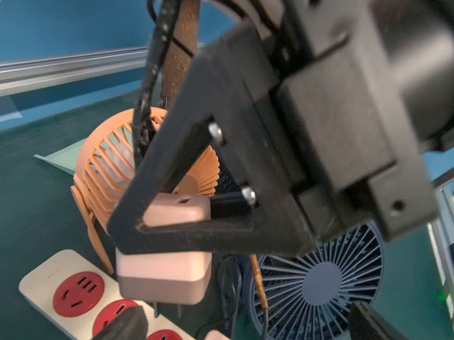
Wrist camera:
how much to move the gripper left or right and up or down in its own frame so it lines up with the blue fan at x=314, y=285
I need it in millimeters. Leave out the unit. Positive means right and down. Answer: [55, 76]
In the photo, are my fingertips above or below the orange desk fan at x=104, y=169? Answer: below
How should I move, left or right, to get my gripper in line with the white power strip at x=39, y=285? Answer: left
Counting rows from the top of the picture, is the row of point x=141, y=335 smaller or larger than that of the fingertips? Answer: larger
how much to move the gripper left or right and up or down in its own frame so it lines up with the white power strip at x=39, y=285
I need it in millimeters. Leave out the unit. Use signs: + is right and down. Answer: [-181, 78]
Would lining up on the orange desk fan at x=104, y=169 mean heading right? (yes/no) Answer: no
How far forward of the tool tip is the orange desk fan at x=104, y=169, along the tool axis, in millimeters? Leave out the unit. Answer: 100
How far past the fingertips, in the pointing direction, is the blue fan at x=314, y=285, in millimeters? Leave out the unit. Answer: 64
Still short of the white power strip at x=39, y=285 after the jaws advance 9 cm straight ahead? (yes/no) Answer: no
